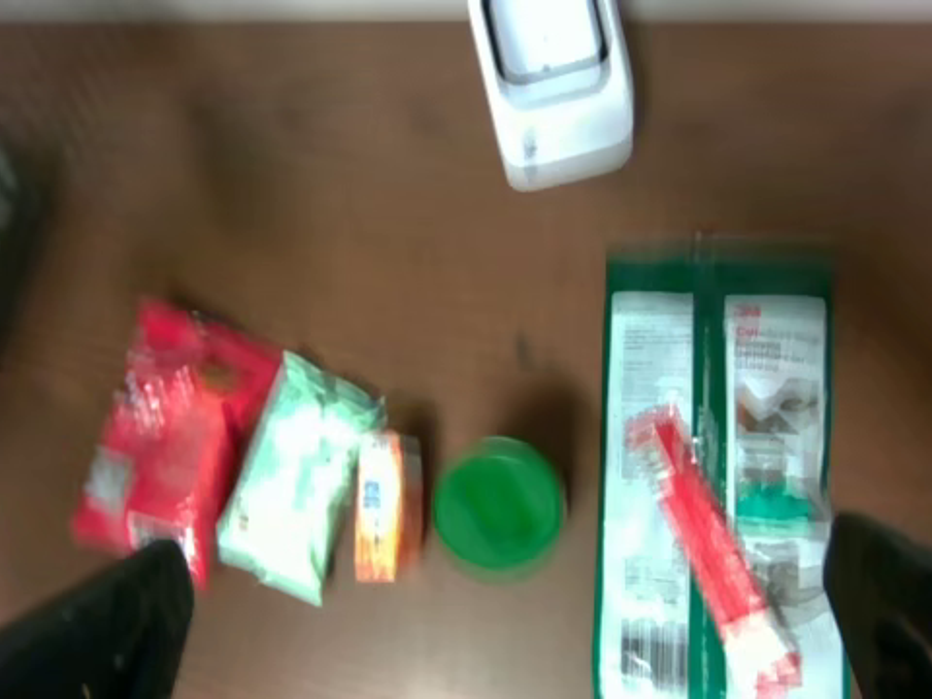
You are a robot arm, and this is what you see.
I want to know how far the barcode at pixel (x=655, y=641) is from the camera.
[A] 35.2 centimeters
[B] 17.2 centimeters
[A] 35.2 centimeters
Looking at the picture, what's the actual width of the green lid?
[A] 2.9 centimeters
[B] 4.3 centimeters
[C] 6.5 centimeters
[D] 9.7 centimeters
[C] 6.5 centimeters
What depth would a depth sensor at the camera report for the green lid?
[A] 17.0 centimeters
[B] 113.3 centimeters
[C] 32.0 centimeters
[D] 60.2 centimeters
[C] 32.0 centimeters
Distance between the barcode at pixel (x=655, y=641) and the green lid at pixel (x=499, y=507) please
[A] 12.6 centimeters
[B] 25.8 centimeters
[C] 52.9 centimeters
[A] 12.6 centimeters
